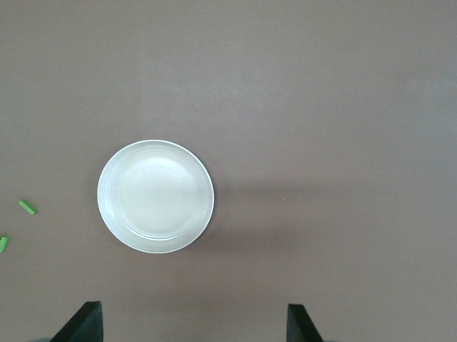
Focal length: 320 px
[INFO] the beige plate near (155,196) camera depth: 0.556 m
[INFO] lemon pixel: no lemon visible
